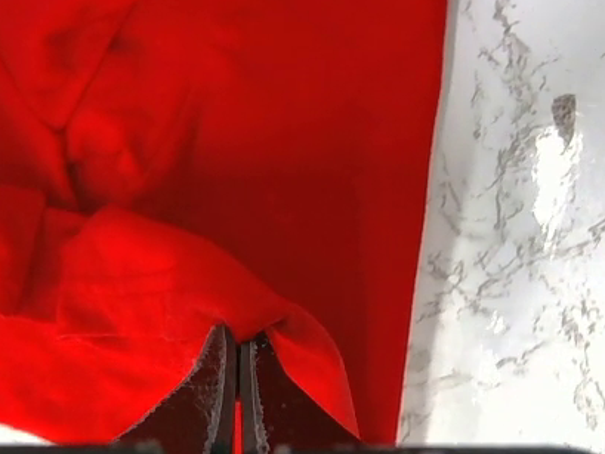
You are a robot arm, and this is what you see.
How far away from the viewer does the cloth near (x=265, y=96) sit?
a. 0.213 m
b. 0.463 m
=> a
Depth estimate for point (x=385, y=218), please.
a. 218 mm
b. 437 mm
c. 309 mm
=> a
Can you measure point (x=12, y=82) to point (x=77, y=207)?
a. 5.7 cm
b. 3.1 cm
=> a
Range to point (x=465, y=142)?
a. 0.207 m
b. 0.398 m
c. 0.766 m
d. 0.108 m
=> a
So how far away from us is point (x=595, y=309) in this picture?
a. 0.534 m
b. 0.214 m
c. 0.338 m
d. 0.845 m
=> b
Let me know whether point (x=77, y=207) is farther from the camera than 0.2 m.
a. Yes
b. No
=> a
